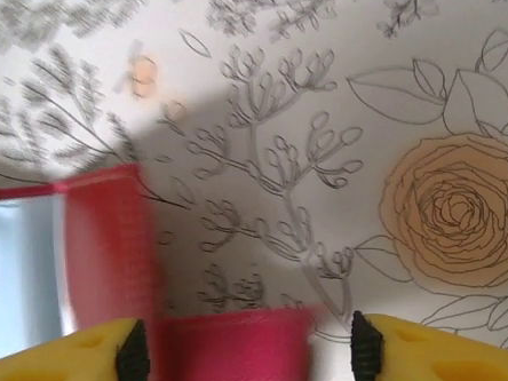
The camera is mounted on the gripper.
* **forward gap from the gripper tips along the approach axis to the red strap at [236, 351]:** 0.02 metres
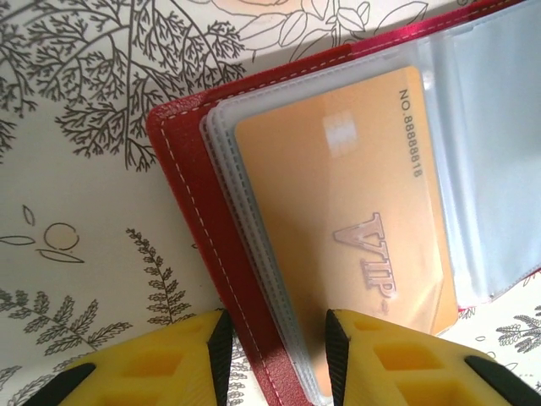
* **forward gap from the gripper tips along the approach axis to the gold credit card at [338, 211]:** 0.01 metres
